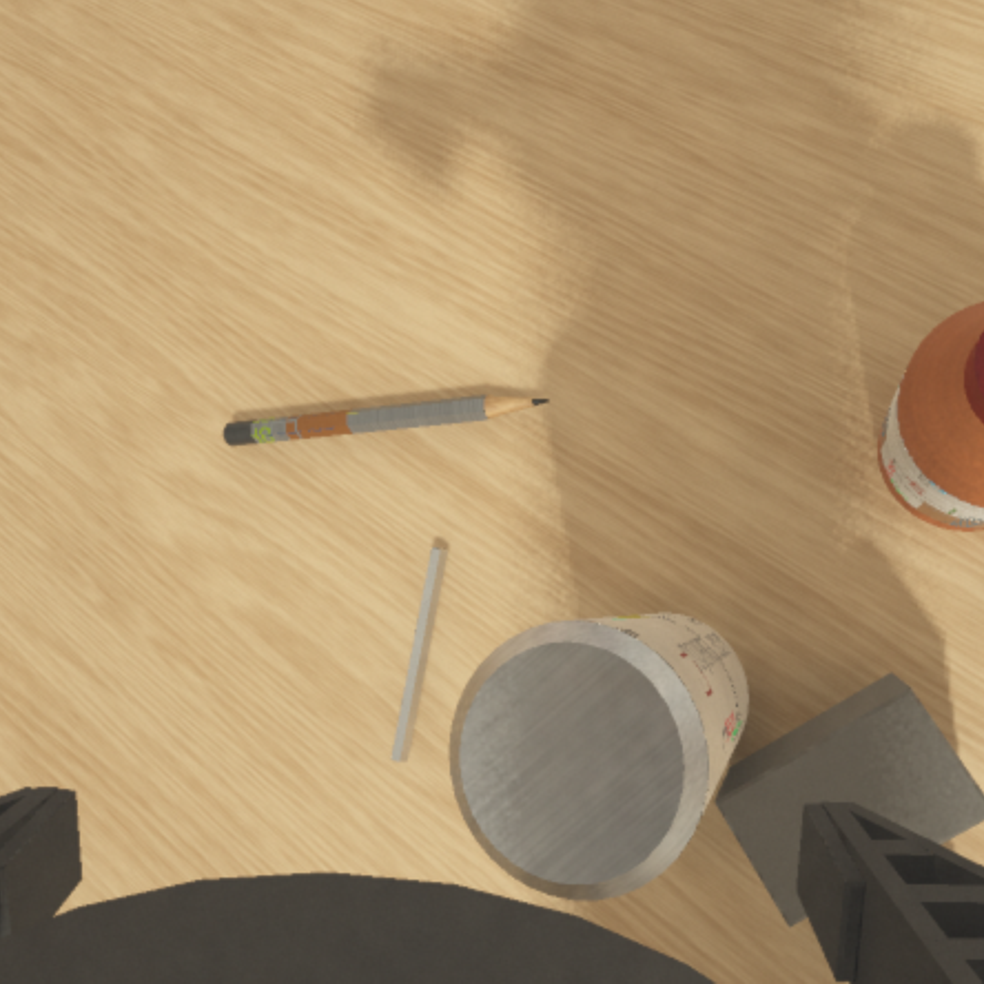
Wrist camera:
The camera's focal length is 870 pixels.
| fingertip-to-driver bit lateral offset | Left by 1.2 inches. |
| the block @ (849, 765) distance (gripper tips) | 6.0 inches. |
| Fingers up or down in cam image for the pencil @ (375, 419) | Up. |
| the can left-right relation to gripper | Right. |
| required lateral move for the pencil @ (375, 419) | Left. |
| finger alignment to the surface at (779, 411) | Right by 3.8 inches, up by 1.1 inches. |
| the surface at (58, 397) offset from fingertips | Left by 7.9 inches, up by 0.9 inches, forward by 11.5 inches. |
